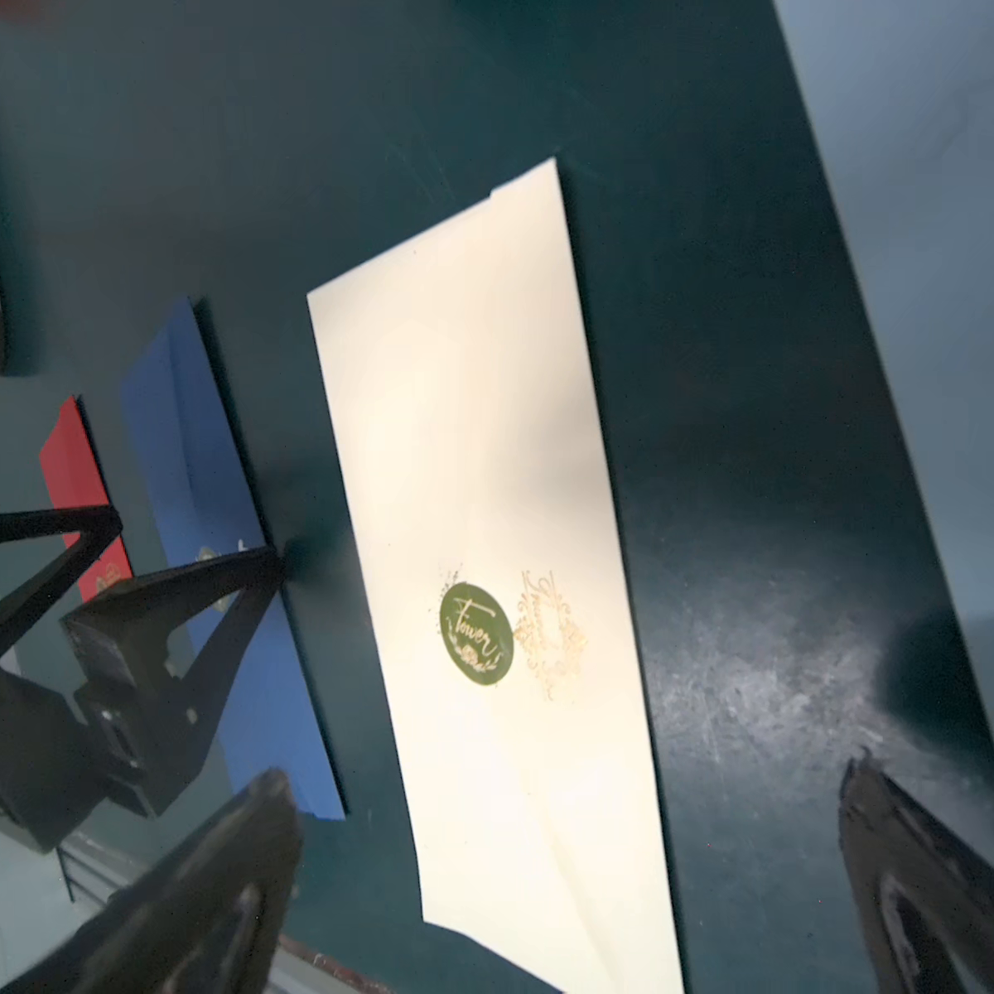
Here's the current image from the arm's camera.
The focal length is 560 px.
Prompt: Fingertips to the cream envelope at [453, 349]: how far?
Response: Around 11.3 cm, I'd say.

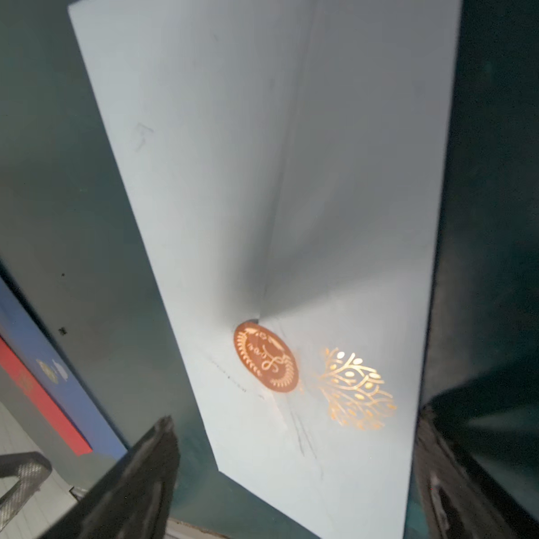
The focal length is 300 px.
Prompt: Fingertips to the round copper-coloured seal: how far?
Response: Around 3.0 cm, I'd say.

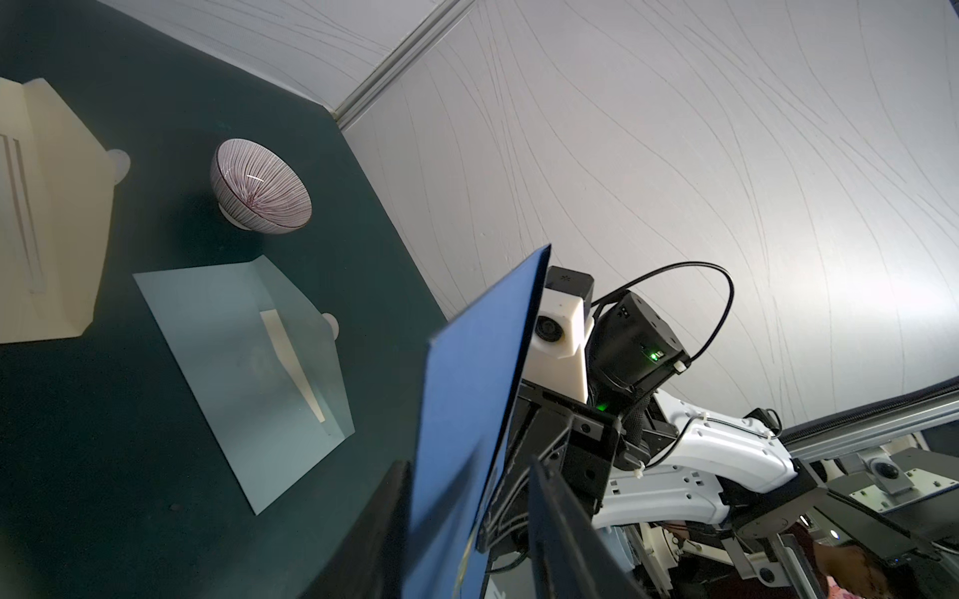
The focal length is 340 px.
Prompt: Fingertips to the striped bowl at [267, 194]: how far?
Response: Around 42.7 cm, I'd say.

